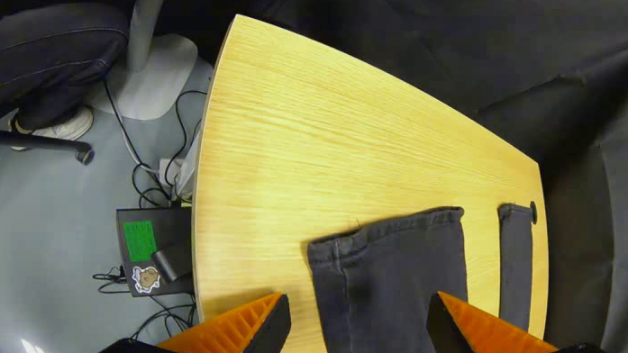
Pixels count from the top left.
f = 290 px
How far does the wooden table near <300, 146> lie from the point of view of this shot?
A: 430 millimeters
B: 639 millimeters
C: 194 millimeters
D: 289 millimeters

C

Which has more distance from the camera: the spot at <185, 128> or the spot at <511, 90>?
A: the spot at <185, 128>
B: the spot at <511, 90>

A

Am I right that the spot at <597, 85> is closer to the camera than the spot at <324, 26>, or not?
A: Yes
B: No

A

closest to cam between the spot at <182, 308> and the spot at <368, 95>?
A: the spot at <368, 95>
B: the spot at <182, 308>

A

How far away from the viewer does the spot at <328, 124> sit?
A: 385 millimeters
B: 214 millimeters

B

